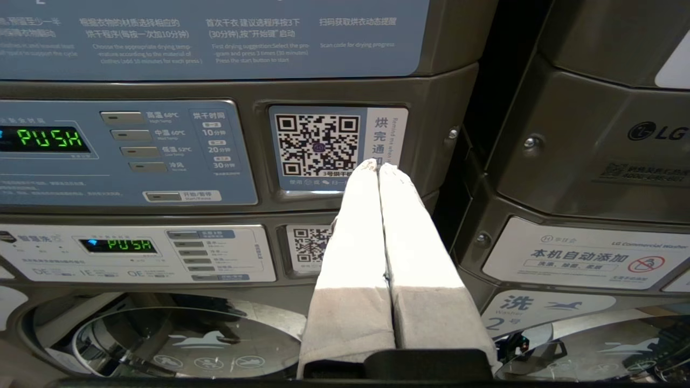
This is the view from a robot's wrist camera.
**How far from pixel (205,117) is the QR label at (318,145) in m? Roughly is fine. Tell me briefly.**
Between the QR label at (318,145) and pixel (205,117), the distance is 0.08 metres.

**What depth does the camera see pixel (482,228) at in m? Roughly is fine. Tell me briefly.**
The range from the camera to pixel (482,228) is 0.39 metres.

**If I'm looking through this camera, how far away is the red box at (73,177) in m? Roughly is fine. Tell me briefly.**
This photo doesn't show any red box.

